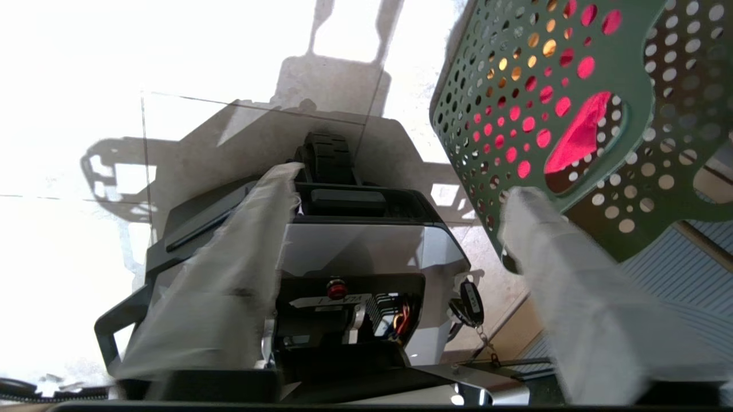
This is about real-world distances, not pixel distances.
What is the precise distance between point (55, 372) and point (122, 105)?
754 mm

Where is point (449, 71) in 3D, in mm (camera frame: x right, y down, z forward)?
(148, -249, 662)

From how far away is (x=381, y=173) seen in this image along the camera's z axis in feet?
2.533

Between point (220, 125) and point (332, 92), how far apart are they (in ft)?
0.632

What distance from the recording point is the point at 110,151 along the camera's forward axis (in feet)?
1.921

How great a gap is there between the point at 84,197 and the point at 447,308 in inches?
25.16

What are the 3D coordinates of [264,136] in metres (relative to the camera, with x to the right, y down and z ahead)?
(-0.176, -0.128, 0.645)

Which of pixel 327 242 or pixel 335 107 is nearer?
pixel 327 242

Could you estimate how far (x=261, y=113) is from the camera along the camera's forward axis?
24.21 inches

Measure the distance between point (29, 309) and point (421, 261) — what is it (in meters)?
0.802

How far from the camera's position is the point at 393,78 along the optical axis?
642mm

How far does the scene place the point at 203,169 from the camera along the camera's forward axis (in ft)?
2.131

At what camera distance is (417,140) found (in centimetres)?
74.3

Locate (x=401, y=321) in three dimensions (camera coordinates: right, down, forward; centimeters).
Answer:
(6.7, 20.9, 69.9)

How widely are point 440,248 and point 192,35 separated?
1.494 ft

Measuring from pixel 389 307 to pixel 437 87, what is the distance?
423 mm

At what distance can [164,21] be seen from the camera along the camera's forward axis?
0.494 metres

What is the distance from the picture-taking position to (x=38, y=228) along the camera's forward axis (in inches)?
24.99

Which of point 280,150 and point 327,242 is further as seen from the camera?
point 280,150

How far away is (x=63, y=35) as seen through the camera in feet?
1.544
